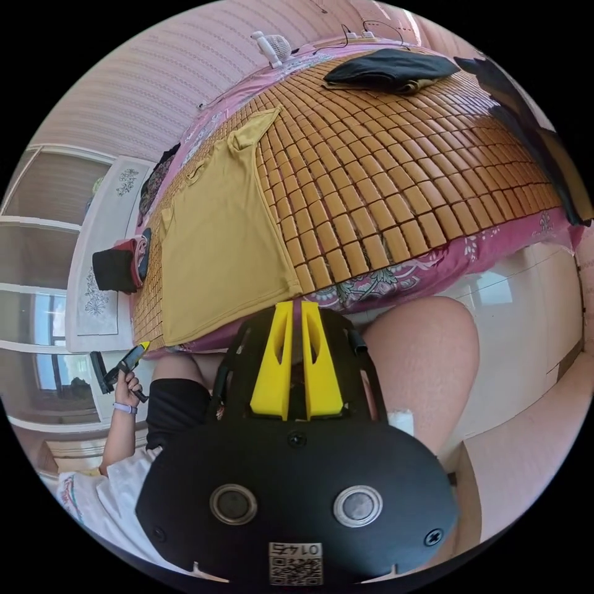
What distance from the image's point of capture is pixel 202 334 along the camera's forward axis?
32.4 centimetres

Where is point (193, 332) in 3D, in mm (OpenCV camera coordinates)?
(-233, 64, 342)

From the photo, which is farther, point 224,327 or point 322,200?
point 224,327

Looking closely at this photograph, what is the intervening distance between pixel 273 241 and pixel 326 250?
0.271 feet

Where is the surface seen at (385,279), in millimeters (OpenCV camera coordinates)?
(103, -29, 188)

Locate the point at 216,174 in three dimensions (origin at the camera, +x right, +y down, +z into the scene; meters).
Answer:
(-0.217, -0.344, 0.357)

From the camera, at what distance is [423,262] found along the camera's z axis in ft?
0.521

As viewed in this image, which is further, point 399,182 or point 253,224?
point 253,224

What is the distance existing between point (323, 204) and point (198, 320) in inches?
12.43

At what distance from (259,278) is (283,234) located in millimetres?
71

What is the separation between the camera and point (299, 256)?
21.4 cm

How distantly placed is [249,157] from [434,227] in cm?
36.8

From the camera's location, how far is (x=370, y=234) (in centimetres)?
17.2

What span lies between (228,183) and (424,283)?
41.4 cm

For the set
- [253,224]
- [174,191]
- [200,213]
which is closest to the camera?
[253,224]

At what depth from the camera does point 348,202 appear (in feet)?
0.604

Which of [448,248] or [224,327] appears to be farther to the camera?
[224,327]

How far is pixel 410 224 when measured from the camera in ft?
0.492

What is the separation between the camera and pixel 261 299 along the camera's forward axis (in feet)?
0.793

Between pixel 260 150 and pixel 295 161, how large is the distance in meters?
0.119

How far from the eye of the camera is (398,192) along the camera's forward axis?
15.5 cm

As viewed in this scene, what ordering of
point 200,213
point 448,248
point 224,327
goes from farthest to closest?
point 200,213 > point 224,327 > point 448,248

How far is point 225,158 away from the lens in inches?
13.72
